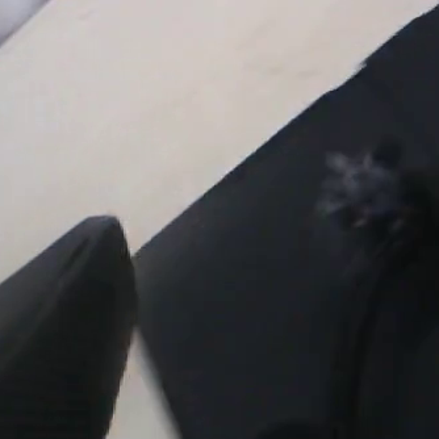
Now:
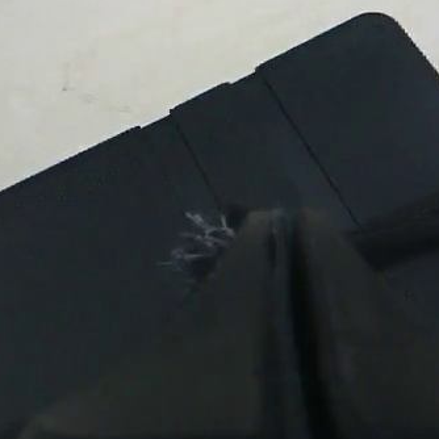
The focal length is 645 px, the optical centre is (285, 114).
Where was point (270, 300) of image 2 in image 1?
on the gripper
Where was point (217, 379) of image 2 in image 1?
on the gripper
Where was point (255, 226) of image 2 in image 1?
on the gripper
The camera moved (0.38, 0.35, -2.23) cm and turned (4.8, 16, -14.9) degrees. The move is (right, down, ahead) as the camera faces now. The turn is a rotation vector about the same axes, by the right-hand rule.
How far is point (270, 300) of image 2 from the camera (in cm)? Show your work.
In image 1: it moves with the camera, so can't triangulate
Depth by eye ≈ 8.3 cm
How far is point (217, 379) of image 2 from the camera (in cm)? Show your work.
In image 1: it moves with the camera, so can't triangulate
Depth by eye ≈ 6.4 cm
